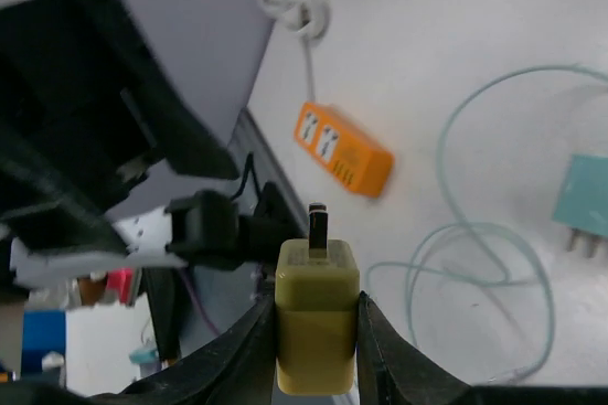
Which side edge of the image is the teal plug near (607, 194) not close to, right or left?
A. left
B. right
-> A.
If the photo is cropped starting at the lower edge, would the teal plug near (607, 194) be removed before the yellow plug near (318, 272)?
A. yes
B. no
-> B.
Would the teal plug near (607, 194) have to shift right in the image to move horizontally toward the yellow plug near (318, 272)?
A. yes
B. no
-> B.
In a depth image where larger numbers mean farther from the camera, which would have the smaller value, the yellow plug near (318, 272) or the teal plug near (607, 194)?
A. the yellow plug
B. the teal plug
-> A.
